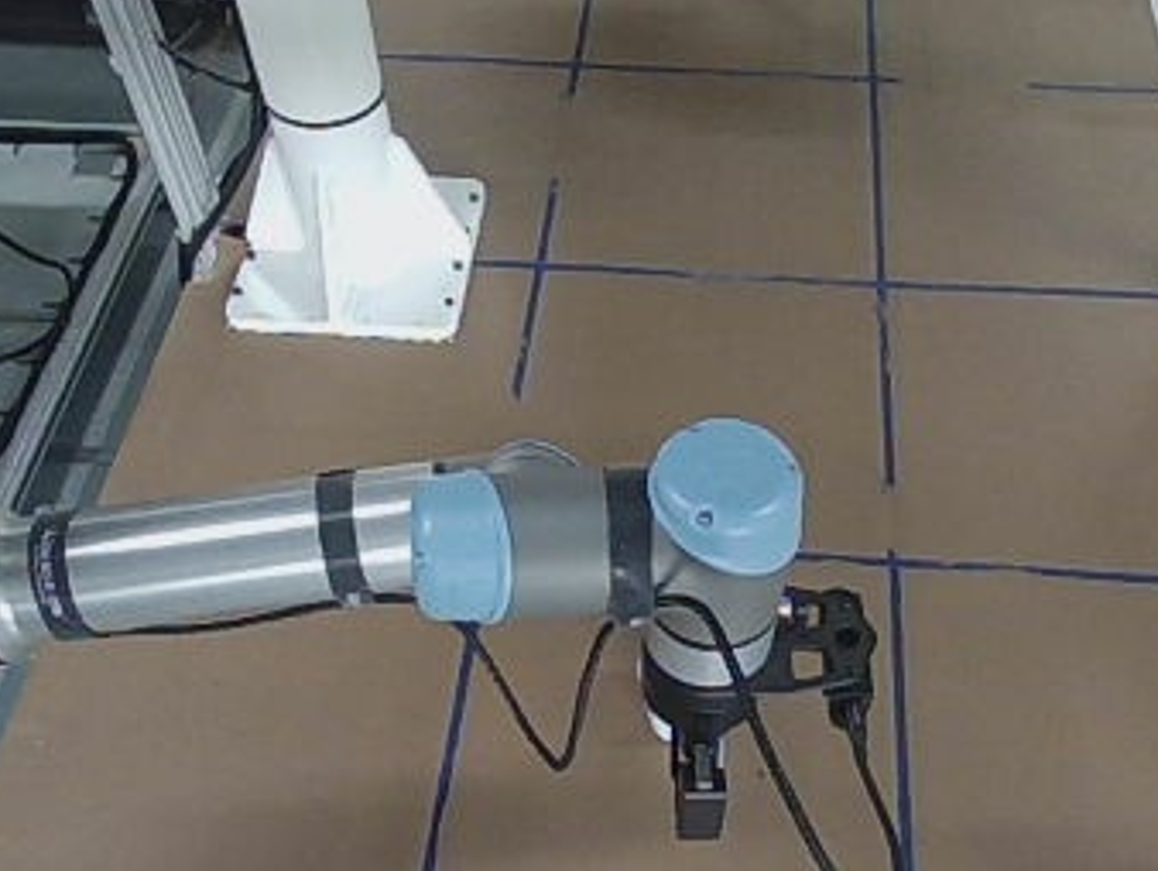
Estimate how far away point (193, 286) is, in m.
1.453
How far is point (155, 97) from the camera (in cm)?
129.4
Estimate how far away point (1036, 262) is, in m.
1.497
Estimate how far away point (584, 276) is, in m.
1.470
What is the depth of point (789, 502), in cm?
60.5
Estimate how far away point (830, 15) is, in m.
1.784
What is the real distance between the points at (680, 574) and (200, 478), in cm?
84.0
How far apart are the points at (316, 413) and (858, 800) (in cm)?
70.2
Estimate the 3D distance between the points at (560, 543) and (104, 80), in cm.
95.0
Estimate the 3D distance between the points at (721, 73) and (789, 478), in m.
1.271
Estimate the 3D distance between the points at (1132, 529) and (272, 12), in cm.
96.1
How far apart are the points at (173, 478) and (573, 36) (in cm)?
89.2
